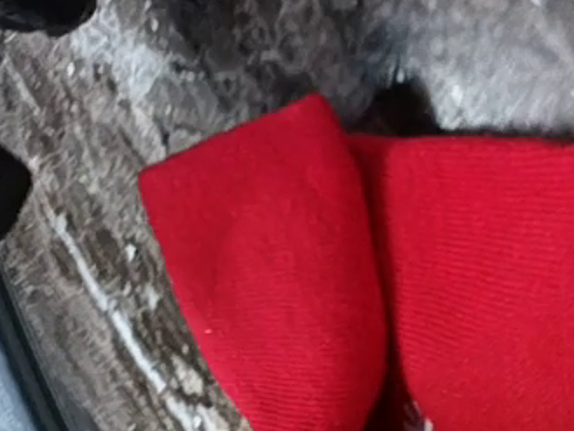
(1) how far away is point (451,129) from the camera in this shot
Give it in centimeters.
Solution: Approx. 7.2 cm
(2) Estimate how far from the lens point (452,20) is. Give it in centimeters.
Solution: Approx. 6.8 cm
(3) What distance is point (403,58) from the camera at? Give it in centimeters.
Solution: Approx. 7.4 cm
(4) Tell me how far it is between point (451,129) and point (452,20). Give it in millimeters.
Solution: Approx. 14 mm
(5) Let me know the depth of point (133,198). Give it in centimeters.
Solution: Approx. 13.0 cm
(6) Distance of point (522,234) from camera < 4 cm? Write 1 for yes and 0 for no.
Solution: 0
